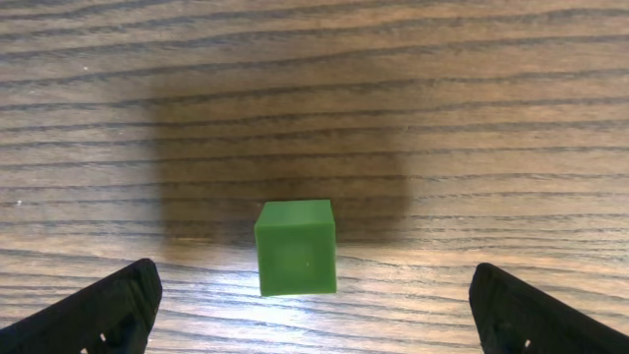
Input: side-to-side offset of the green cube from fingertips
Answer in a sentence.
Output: I'd say 0.6 cm to the left.
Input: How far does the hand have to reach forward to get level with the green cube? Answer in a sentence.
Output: I'd say 0.9 cm.
